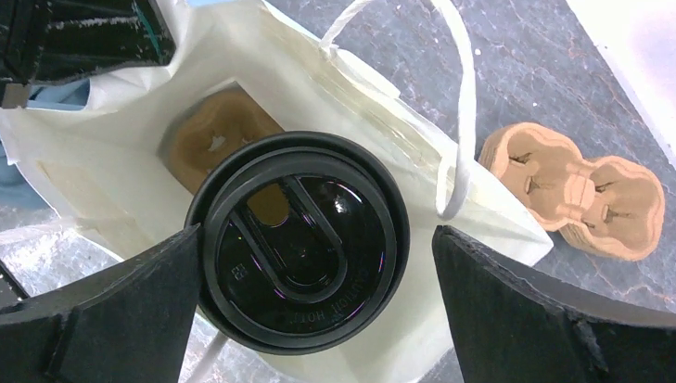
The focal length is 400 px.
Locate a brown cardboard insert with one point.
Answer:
(220, 135)

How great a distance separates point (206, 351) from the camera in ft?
1.342

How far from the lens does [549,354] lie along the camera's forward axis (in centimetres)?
7.6

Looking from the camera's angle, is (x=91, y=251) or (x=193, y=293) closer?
(x=193, y=293)

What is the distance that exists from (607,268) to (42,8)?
614 millimetres

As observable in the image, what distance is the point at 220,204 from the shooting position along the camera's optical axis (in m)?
0.137

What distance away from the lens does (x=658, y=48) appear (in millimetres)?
506

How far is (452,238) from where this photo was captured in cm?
13.0

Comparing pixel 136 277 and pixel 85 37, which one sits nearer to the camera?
pixel 136 277

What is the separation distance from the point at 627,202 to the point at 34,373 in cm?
56.2

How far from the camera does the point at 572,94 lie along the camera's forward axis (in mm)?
521

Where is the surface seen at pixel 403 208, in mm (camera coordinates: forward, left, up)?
(152, -25, -6)

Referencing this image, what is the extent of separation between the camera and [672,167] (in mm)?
554

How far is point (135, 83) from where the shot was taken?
193mm

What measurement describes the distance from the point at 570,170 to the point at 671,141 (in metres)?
0.232

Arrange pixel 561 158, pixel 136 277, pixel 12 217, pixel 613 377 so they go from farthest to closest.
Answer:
pixel 561 158 → pixel 12 217 → pixel 136 277 → pixel 613 377

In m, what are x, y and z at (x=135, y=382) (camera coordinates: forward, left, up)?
(0.092, 0.047, -0.045)

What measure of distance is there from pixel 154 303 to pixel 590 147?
1.863 feet

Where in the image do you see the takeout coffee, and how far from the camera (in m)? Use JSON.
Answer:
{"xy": [299, 244], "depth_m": 0.151}
